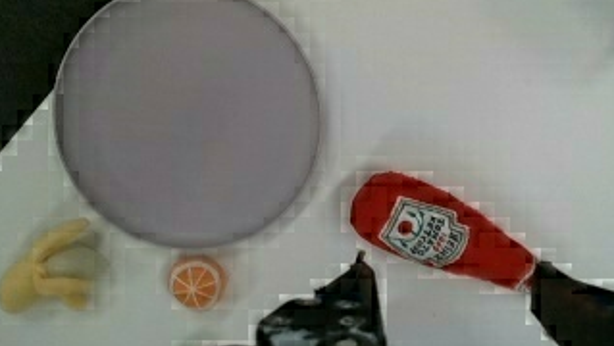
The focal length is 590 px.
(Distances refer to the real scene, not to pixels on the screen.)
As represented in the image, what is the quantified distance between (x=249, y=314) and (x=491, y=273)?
221 mm

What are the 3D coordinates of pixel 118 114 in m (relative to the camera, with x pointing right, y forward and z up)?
(-0.162, 0.523, 0.050)

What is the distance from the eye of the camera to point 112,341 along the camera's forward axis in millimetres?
552

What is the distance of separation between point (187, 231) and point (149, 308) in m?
0.09

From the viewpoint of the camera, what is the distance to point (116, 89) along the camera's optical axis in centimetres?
52.2

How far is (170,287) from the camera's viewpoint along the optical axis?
1.776ft

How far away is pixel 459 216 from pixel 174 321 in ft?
0.90

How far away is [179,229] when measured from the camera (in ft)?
1.72

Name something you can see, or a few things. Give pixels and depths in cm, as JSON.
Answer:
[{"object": "ketchup", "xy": [441, 233], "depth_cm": 50.0}]

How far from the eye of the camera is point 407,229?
0.50 m

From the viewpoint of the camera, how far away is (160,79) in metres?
0.52

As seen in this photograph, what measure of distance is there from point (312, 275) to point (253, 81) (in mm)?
184

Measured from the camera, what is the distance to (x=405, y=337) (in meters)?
0.54

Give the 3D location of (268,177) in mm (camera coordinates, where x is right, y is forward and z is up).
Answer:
(-34, 528, -4)

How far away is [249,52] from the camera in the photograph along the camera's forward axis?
1.724ft
